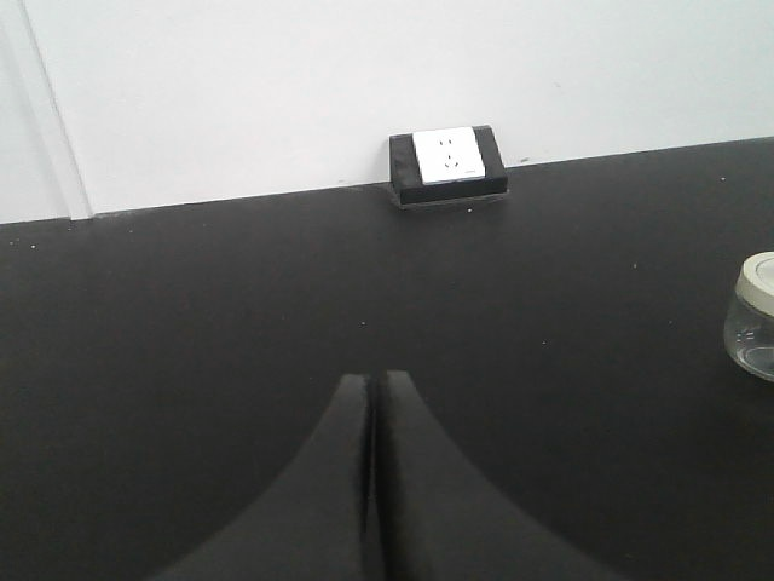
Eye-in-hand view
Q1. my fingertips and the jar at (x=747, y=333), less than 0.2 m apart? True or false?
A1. false

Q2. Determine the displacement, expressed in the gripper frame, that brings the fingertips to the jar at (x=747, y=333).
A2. 0.286 m to the right; 0.144 m down; 0.296 m forward

